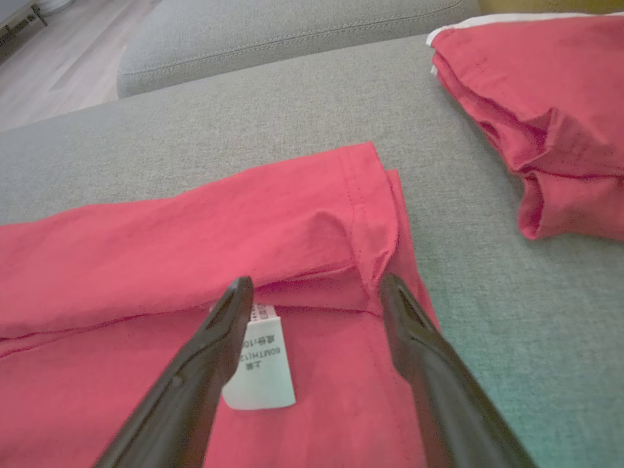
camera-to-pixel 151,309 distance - 13cm
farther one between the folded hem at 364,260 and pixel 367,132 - pixel 367,132
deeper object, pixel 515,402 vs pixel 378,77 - pixel 378,77
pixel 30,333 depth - 14cm
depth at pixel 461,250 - 14cm
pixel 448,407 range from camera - 6cm
